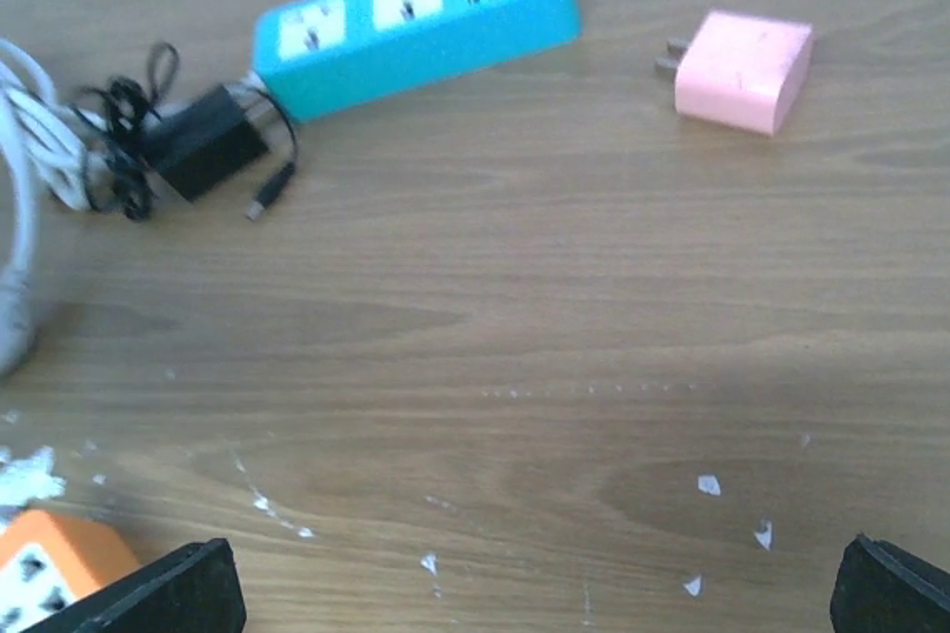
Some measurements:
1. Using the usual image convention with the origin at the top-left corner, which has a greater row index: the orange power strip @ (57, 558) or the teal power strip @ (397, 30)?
The orange power strip.
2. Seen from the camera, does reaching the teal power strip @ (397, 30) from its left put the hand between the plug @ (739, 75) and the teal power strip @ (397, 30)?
No.
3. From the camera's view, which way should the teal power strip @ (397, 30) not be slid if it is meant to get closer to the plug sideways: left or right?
Left.
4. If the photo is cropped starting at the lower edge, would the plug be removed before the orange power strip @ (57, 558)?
No.
